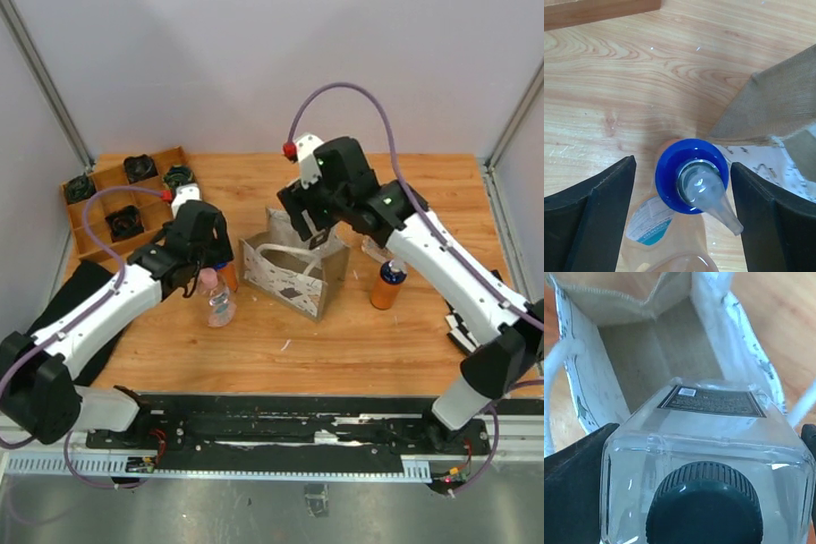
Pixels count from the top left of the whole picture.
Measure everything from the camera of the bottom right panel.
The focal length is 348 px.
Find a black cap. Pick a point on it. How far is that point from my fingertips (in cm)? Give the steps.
Where the fingertips would meet: at (709, 433), depth ≈ 14.9 cm
Black cap: at (705, 483), depth ≈ 9.0 cm
Forward = object depth − fingertip depth = 9.0 − 14.9 = -5.9 cm
Right of the fingertips ≈ 0.1 cm
Down from the fingertips ≈ 0.6 cm
Total distance = √(forward² + right² + down²) = √((-5.9)² + 0.1² + 0.6²) = 5.9 cm
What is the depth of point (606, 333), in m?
0.397
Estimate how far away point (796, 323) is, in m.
0.427
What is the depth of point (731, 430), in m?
0.119
